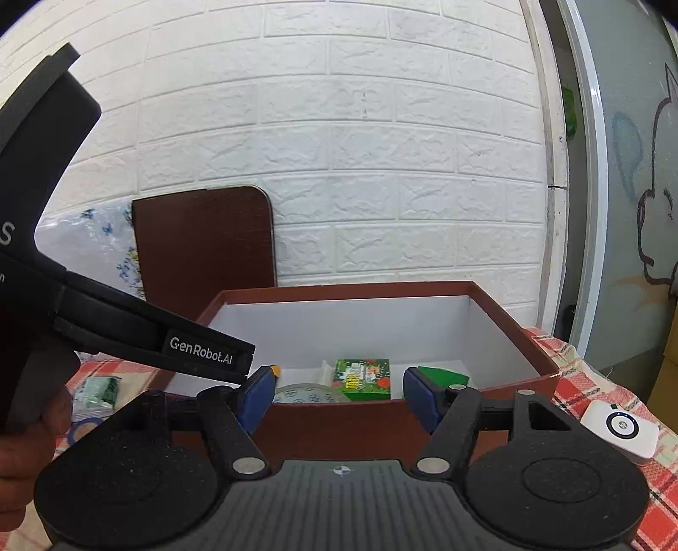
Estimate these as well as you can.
The brick wall @ [339, 170] and the box @ [382, 416]: distance? (in centimeters)
Around 34.0cm

Distance of the brick wall @ [339, 170] from the lens? (in centimeters)
Around 40.9cm

Looking from the camera, how much further away is the spot at [256, 199] than the box @ [382, 416]? (in centimeters)
Around 21.7cm

Depth to the spot at [183, 410], please. (in centimeters)
Around 7.7cm

Need to know if the spot at [228, 291] is further from the camera than the spot at [304, 439]. Write 1 for yes and 0 for no.
1

Which one is more in the foreground, the spot at [602, 181] or the spot at [349, 440]?
The spot at [349, 440]

